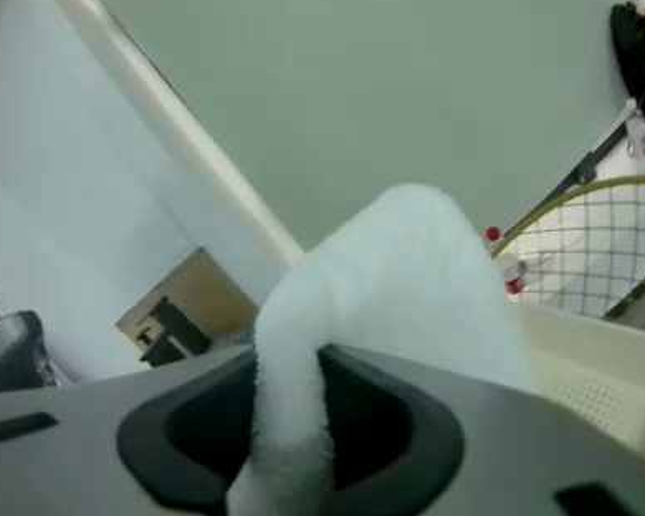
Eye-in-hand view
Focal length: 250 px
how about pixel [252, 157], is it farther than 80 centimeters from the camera no
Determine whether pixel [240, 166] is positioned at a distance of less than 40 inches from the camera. yes
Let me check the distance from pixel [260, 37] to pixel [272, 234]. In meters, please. Looks like 0.514 meters.
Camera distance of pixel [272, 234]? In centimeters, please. Maybe 63.1 centimeters.
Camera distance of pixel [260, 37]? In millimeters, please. About 463 millimeters.
